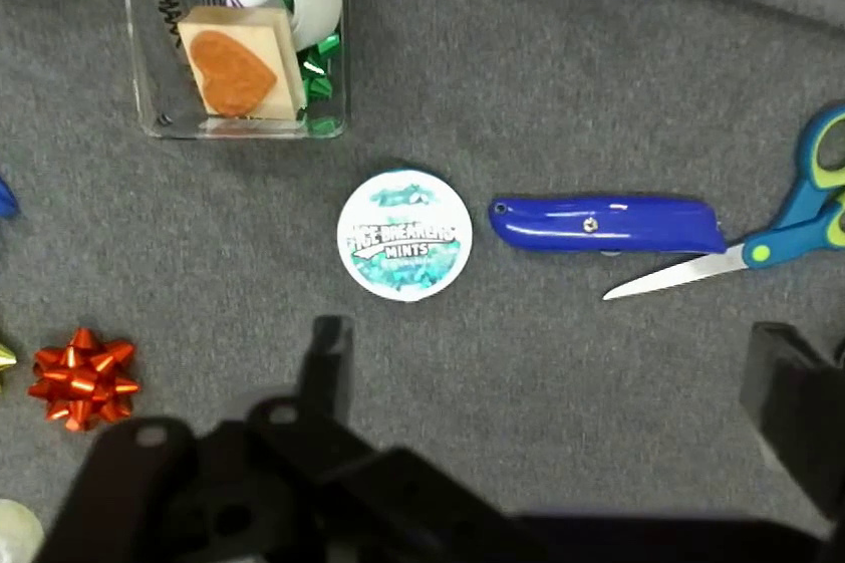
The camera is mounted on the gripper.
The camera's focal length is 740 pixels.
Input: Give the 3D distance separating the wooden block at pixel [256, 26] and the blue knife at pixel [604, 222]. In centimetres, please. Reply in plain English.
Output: A string stretched from the wooden block at pixel [256, 26] to the blue knife at pixel [604, 222] would measure 22.2 centimetres.
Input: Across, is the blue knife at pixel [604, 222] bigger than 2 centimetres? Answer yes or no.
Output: Yes
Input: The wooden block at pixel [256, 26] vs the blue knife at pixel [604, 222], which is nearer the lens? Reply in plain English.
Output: The wooden block at pixel [256, 26] and the blue knife at pixel [604, 222] differ in depth, and the closer of them is the wooden block.
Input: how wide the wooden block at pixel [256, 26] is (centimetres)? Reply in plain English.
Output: The true width of the wooden block at pixel [256, 26] is 5.2 centimetres.
